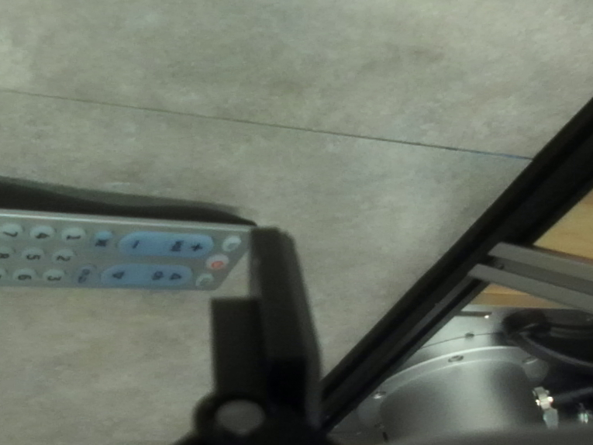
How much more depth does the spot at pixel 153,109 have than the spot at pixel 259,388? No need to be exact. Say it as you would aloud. One hundred eighty-nine millimetres.
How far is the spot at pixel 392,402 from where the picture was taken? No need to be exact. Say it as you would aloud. Five hundred thirty-two millimetres.
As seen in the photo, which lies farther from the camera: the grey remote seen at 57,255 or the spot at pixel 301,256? The spot at pixel 301,256.
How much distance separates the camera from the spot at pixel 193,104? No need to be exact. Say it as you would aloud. Three hundred six millimetres.
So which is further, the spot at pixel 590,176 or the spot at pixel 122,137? The spot at pixel 590,176.
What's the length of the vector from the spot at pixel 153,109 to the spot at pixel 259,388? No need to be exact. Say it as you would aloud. Two hundred five millimetres.
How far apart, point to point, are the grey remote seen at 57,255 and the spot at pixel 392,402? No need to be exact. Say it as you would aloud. Two hundred eighty-one millimetres.
